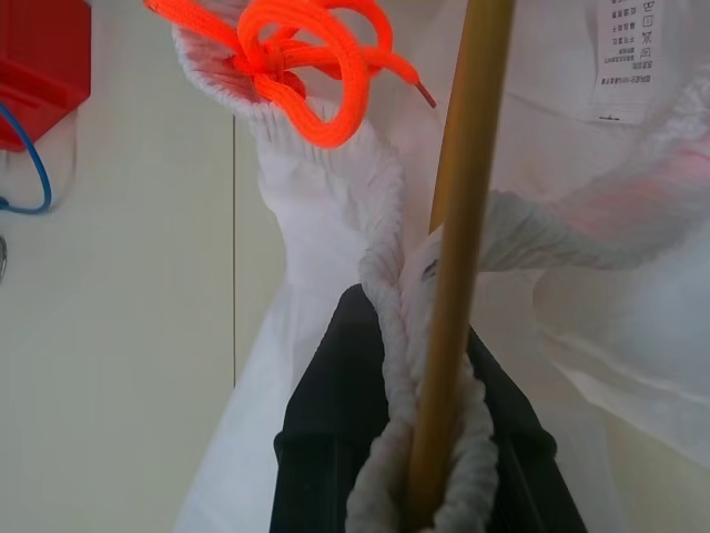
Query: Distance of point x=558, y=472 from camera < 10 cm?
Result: yep
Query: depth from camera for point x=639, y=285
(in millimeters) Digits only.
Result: 127
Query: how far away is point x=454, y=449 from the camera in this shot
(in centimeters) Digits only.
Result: 6.4
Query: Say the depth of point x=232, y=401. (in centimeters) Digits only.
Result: 22.8
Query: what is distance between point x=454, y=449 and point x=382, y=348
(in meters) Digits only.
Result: 0.018
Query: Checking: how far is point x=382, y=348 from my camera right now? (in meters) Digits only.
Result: 0.067
